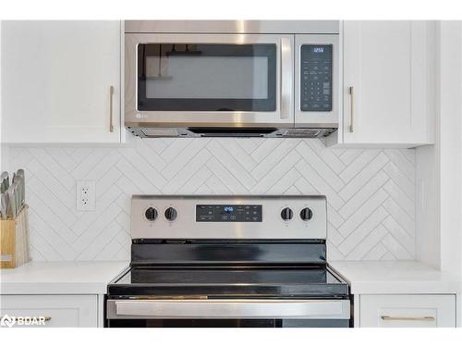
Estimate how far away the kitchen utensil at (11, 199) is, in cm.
203.1
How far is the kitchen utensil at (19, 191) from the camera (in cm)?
210.5
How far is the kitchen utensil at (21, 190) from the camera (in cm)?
214.8
